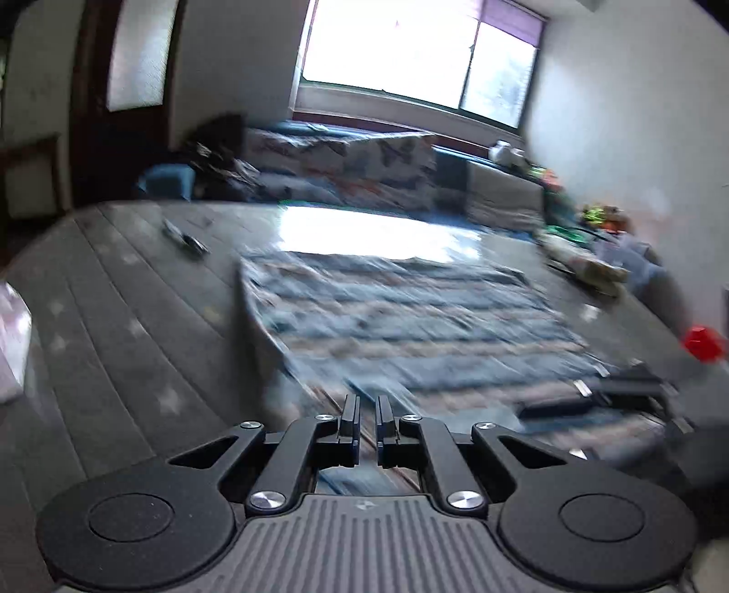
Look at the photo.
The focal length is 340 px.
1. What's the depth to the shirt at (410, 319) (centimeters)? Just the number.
36.0
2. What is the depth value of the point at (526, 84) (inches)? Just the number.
93.9
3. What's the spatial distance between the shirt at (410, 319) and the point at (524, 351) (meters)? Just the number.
0.134
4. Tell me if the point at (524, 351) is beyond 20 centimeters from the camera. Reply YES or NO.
YES.
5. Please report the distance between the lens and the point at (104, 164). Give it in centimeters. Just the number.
167.9
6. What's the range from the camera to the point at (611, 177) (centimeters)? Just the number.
173.6
